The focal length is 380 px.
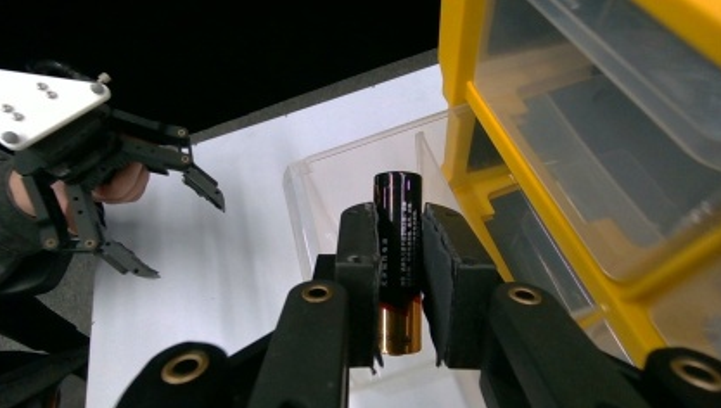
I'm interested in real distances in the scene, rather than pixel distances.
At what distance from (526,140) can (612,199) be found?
46mm

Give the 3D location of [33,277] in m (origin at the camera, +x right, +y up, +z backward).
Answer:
(-0.308, -0.069, -0.350)

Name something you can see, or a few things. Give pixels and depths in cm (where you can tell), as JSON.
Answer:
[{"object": "single battery", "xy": [396, 249]}, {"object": "open drawer", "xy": [358, 172], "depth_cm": 22.6}]

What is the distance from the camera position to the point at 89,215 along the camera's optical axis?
0.256 metres

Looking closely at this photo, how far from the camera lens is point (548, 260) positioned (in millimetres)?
239

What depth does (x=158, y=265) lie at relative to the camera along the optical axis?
40.7cm

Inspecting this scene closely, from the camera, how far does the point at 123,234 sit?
43.4cm

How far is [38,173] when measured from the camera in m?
0.250

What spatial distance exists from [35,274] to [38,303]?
192mm

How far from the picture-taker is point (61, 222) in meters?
0.251

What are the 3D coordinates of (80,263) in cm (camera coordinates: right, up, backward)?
(-85.1, -18.1, -113.0)

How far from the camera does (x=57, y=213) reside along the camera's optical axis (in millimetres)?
251

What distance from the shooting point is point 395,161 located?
22.9 cm

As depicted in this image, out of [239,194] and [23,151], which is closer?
[23,151]

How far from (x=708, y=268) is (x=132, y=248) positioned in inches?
18.83

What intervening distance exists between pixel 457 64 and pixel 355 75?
0.895m

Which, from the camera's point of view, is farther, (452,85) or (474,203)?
(474,203)

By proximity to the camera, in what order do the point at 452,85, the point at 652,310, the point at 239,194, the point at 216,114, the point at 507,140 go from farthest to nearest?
the point at 216,114
the point at 239,194
the point at 452,85
the point at 507,140
the point at 652,310
